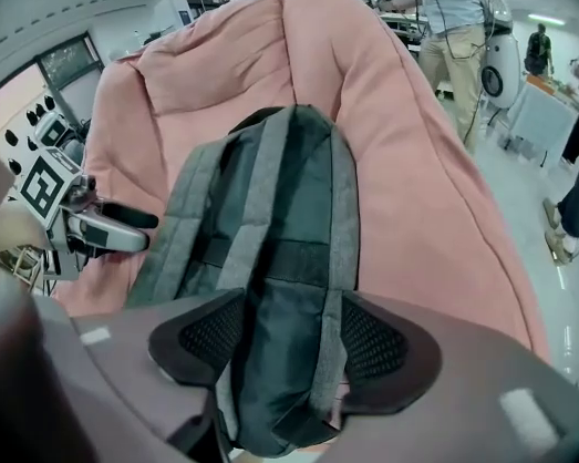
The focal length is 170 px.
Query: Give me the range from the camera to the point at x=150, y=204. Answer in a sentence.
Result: Along the camera's viewing axis, the point at x=150, y=204 is 29.7 cm out.
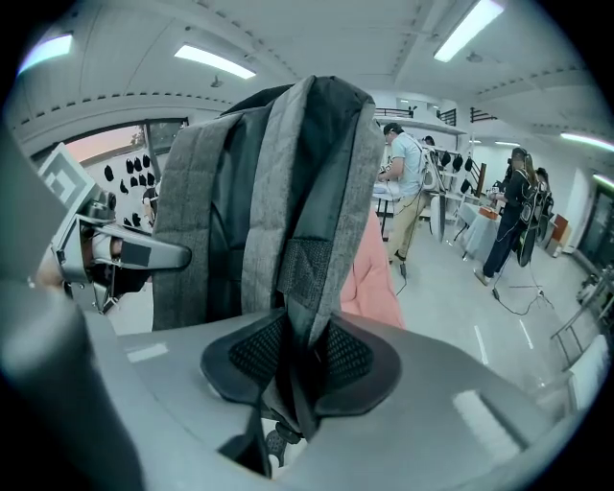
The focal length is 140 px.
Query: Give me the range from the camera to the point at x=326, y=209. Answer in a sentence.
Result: Along the camera's viewing axis, the point at x=326, y=209 is 8.4 cm out.
